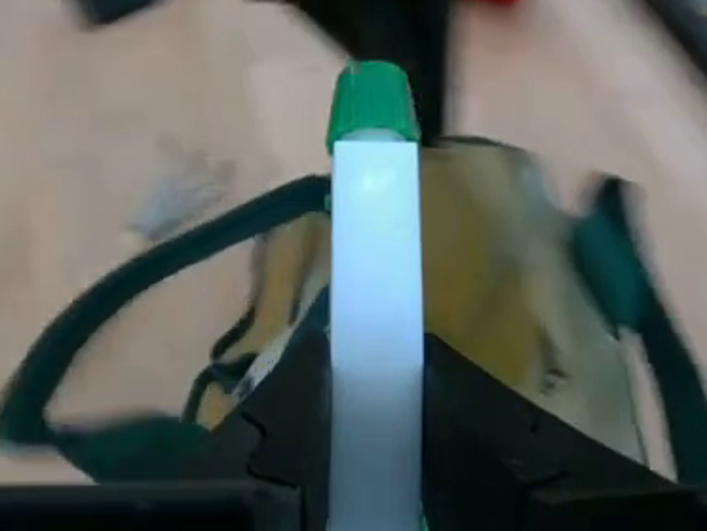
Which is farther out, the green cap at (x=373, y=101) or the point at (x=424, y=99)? The more distant is the point at (x=424, y=99).
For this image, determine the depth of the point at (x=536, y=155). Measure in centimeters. 38.9 cm or so.
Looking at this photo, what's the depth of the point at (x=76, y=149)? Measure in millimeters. That's 362 mm.
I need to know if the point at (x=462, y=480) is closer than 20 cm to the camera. yes
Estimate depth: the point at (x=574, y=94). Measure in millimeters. The camera is 420 mm from the point at (x=574, y=94).
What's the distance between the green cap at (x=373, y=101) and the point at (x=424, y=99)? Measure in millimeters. It comes to 100 mm.
